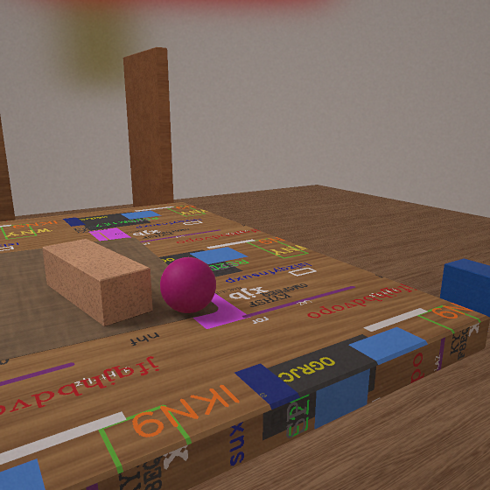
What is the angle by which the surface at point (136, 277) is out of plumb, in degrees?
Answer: 0
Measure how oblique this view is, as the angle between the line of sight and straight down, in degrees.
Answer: 74
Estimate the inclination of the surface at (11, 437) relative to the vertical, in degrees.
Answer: 90
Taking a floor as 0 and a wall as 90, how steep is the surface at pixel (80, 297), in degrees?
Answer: 90
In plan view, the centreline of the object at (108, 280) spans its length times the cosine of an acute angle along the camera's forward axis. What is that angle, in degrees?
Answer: 43
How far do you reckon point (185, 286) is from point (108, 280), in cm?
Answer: 5.4
